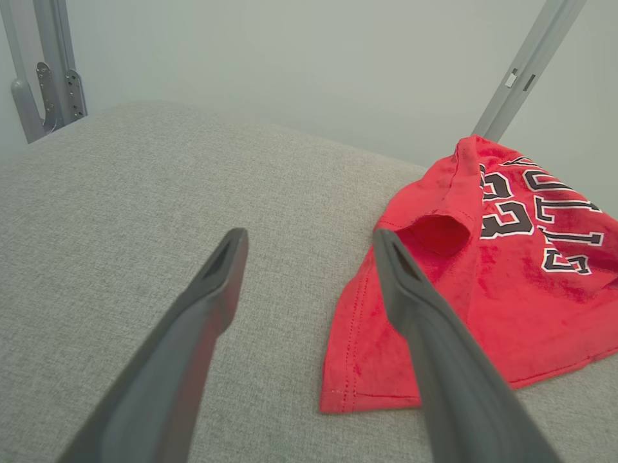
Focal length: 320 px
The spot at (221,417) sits 16.4 centimetres from the camera.
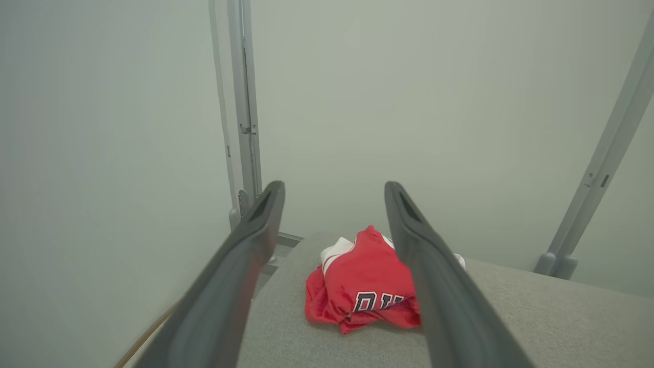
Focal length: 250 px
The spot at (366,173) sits 79.2 centimetres from the camera.
